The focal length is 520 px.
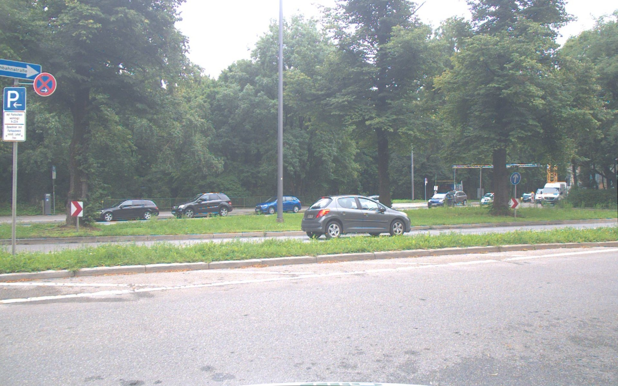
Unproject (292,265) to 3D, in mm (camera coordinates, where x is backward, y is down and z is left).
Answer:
(-10546, 1464, 431)

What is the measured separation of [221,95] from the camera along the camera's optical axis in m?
50.5

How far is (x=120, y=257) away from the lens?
9.85 m

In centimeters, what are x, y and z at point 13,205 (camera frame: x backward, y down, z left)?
(-4138, 118, 2391)

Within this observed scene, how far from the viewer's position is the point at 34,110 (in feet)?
114

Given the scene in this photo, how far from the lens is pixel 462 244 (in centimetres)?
1283

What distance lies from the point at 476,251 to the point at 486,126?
1659 centimetres

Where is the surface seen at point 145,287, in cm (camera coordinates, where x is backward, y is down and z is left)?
(-809, 145, 262)

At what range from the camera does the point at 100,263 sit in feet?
31.5

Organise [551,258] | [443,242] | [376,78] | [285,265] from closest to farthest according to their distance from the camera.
[285,265], [551,258], [443,242], [376,78]

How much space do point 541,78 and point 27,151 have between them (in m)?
38.0

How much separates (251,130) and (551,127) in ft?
105

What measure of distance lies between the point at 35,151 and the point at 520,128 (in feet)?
120

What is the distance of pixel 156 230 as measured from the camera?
19.1 meters

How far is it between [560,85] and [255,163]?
36.0 metres

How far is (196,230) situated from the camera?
1932 cm

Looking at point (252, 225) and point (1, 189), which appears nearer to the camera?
point (252, 225)

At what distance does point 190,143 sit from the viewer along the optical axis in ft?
148

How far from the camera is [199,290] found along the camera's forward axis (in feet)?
26.2

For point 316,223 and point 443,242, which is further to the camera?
point 316,223

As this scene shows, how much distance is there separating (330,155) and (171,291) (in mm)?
44002

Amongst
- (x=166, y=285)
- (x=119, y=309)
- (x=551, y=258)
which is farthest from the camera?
(x=551, y=258)
